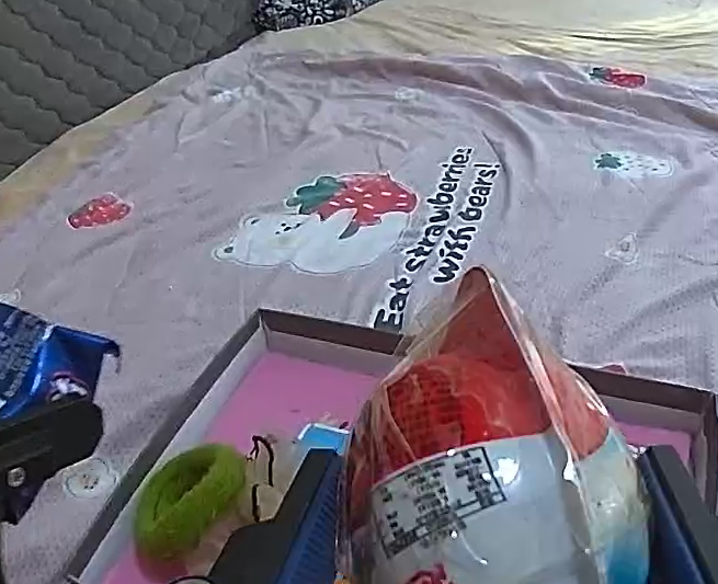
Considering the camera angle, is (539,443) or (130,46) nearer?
(539,443)

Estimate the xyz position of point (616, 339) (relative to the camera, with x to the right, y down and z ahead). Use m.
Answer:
(0.170, 0.032, 0.424)

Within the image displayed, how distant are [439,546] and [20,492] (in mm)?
118

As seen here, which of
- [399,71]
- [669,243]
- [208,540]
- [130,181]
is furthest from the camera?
[399,71]

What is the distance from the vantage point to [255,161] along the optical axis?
2.237 ft

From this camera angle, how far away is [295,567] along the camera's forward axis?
90 mm

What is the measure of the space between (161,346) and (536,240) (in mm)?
300

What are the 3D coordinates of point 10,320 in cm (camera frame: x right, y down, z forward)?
(-10.8, 0.8, 18.6)

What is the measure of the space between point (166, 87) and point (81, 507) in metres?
0.776

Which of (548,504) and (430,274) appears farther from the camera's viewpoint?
(430,274)

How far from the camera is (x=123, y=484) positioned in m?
0.348

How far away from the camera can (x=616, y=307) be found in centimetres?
44.7

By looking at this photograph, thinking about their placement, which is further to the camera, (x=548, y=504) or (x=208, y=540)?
(x=208, y=540)

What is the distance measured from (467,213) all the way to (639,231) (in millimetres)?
145

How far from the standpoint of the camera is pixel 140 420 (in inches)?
16.49

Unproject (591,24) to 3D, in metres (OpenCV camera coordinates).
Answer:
(0.389, -0.470, 1.056)

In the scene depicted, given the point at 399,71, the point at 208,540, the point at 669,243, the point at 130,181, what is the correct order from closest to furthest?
the point at 208,540 < the point at 669,243 < the point at 130,181 < the point at 399,71

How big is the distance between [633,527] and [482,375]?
0.033m

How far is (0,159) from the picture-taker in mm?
808

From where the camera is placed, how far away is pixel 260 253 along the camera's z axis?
0.551 metres

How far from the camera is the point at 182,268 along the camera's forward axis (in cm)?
54.9

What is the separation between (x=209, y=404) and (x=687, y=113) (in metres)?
0.591

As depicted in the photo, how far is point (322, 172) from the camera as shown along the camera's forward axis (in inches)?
25.44
